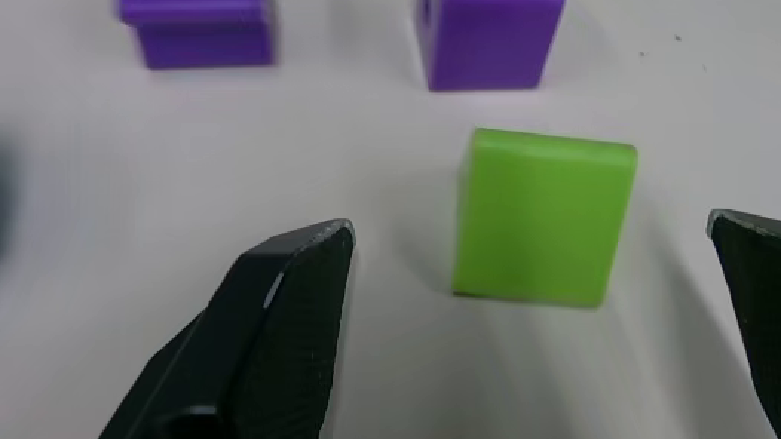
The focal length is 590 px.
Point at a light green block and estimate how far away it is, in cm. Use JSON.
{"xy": [542, 205], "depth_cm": 11.2}
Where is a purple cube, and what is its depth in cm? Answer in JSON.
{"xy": [490, 2], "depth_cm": 15.0}
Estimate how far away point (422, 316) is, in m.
0.119
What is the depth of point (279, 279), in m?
0.071
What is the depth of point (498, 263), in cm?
11.8
